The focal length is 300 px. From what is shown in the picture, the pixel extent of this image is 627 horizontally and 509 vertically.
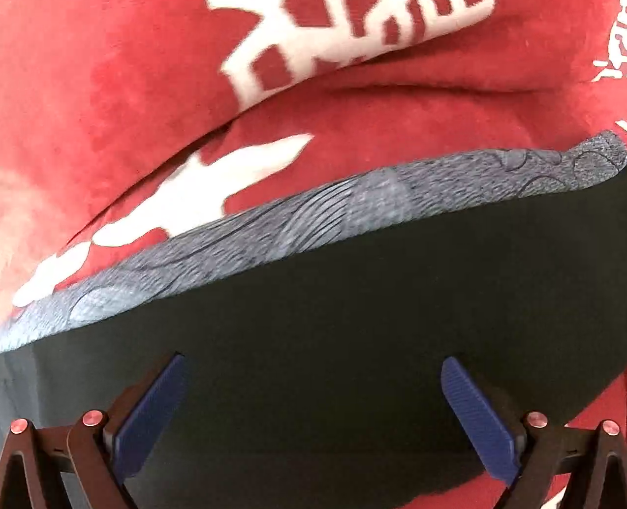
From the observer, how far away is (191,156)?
0.177 metres

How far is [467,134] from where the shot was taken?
163 millimetres

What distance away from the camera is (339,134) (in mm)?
166

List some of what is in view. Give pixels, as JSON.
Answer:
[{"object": "red printed sofa cover", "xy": [89, 93]}]

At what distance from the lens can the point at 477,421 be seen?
0.075 m

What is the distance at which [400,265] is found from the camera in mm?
153

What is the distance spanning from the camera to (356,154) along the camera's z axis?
16.5 cm

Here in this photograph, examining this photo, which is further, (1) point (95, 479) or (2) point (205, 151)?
(2) point (205, 151)

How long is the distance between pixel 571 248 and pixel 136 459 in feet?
0.802

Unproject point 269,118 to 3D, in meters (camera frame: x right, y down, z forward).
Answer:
(-0.026, -0.083, 0.169)

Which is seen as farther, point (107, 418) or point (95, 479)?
point (107, 418)

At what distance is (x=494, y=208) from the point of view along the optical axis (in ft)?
0.517

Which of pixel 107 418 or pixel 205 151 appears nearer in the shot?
pixel 107 418

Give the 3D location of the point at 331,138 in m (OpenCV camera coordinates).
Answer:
(0.011, -0.067, 0.166)

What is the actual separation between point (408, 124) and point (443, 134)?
2.2cm

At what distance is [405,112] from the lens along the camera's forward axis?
0.539 feet

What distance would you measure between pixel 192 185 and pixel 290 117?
7.3cm

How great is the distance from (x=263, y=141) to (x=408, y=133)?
0.284ft
